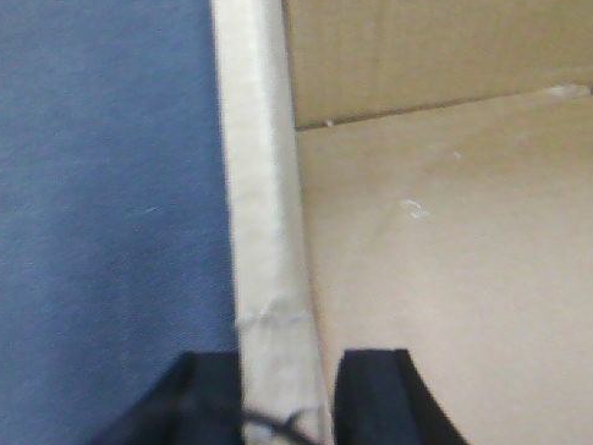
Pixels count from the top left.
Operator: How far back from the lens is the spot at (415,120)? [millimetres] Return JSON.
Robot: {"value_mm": 327}
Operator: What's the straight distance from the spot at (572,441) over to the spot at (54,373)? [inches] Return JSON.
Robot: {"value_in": 10.1}
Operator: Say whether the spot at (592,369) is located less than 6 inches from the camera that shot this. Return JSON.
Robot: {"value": false}
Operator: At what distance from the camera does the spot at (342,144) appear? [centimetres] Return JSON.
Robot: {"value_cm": 32.3}
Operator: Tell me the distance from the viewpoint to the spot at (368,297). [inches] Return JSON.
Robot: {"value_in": 11.4}
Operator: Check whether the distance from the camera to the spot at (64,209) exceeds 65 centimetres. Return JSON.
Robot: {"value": false}
